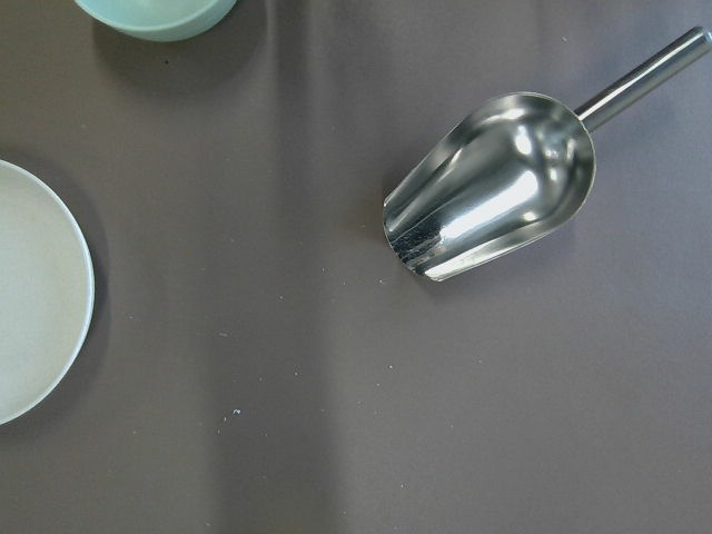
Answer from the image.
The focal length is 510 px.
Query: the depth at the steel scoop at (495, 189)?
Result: Somewhere near 36 cm.
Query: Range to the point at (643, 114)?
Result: It's about 38 cm away.
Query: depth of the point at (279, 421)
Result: 38 cm from the camera.
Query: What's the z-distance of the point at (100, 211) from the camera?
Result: Maybe 39 cm.
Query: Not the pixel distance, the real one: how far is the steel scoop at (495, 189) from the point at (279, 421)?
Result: approx 23 cm
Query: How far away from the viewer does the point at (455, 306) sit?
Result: Approximately 38 cm.
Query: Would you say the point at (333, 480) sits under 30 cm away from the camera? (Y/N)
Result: N.
